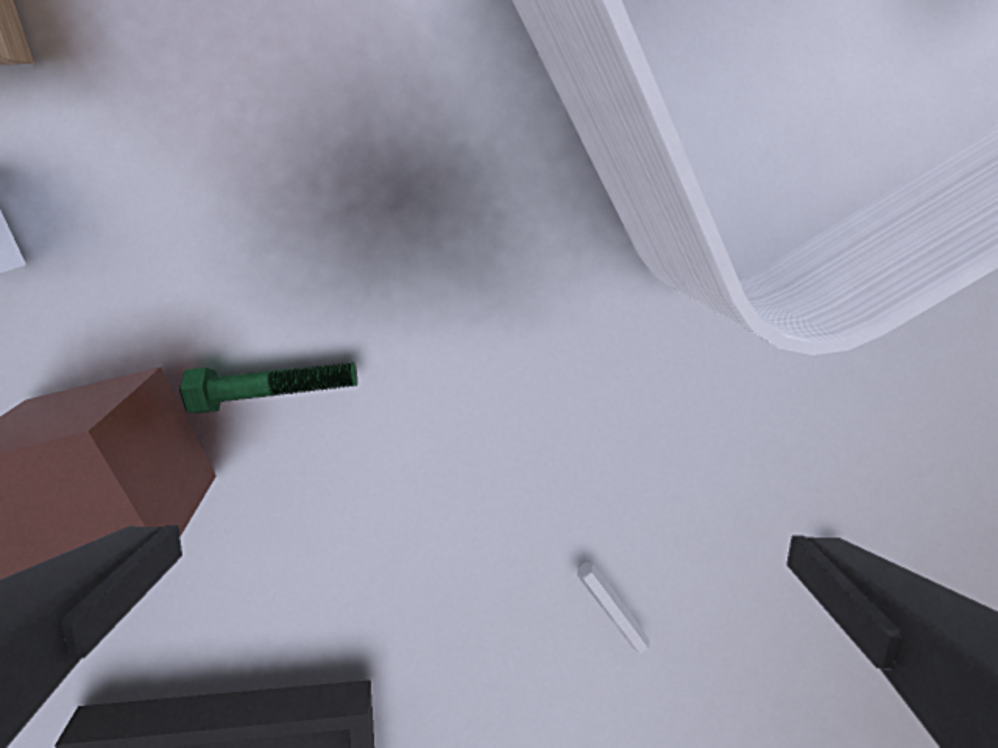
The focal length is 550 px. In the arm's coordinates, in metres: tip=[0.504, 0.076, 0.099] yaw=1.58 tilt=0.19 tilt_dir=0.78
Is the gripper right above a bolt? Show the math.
Bolt: pixel (219, 388)
Going straight down, the gripper lands at: (452, 350)
Error right in the image ≈ -0.068 m
Error up in the image ≈ -0.006 m
Image right, in the arm's axes = (cos(yaw), sin(yaw)) = (cos(1.58), sin(1.58)) = (-0.009, 1.000)
Image up, in the arm's axes = (-sin(yaw), cos(yaw)) = (-1.000, -0.009)
Move = error right × image right + error up × image up = -0.068 × (-0.009, 1.000) + (-0.006) × (-1.000, -0.009) = (0.007, -0.068) m
Goal = tip + move = (0.504, 0.076) + (0.007, -0.068) = (0.511, 0.008) m
Length of the move = √(0.007² + (-0.068)²) = 0.068 m
Lined up (within 0.02 m)? 0.068 ≥ 0.02, so no
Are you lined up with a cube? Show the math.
Cube: pixel (95, 466)
Going straight down, the gripper lands at: (452, 350)
Error right in the image ≈ -0.087 m
Error up in the image ≈ -0.012 m
Image right, in the arm's axes = (cos(yaw), sin(yaw)) = (cos(1.58), sin(1.58)) = (-0.009, 1.000)
Image up, in the arm's axes = (-sin(yaw), cos(yaw)) = (-1.000, -0.009)
Move = error right × image right + error up × image up = -0.087 × (-0.009, 1.000) + (-0.012) × (-1.000, -0.009) = (0.013, -0.087) m
Goal = tip + move = (0.504, 0.076) + (0.013, -0.087) = (0.517, -0.011) m
Length of the move = √(0.013² + (-0.087)²) = 0.088 m
Lined up (within 0.02 m)? 0.088 ≥ 0.02, so no
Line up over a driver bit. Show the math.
Driver bit: pixel (613, 606)
Going straight down, the gripper lands at: (452, 350)
Error right in the image ≈ 0.063 m
Error up in the image ≈ -0.108 m
Image right, in the arm's axes = (cos(yaw), sin(yaw)) = (cos(1.58), sin(1.58)) = (-0.009, 1.000)
Image up, in the arm's axes = (-sin(yaw), cos(yaw)) = (-1.000, -0.009)
Move = error right × image right + error up × image up = 0.063 × (-0.009, 1.000) + (-0.108) × (-1.000, -0.009) = (0.107, 0.064) m
Goal = tip + move = (0.504, 0.076) + (0.107, 0.064) = (0.611, 0.140) m
Length of the move = √(0.107² + 0.064²) = 0.125 m
Lined up before moving (within 0.02 m)? 0.125 ≥ 0.02, so no
